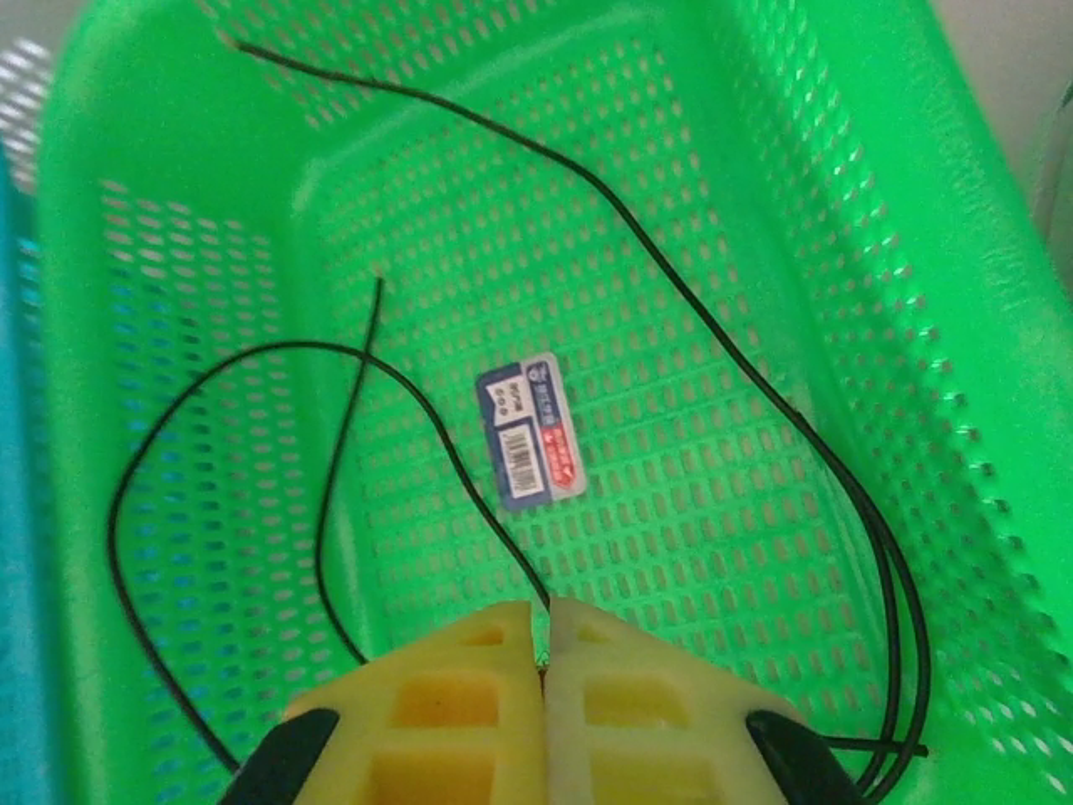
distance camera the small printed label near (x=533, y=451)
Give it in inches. 9.7 in
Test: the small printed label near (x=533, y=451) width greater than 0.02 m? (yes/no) yes
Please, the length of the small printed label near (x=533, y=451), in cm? 5.3 cm
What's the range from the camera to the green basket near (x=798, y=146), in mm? 179 mm
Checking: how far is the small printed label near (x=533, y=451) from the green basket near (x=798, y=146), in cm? 13.2 cm
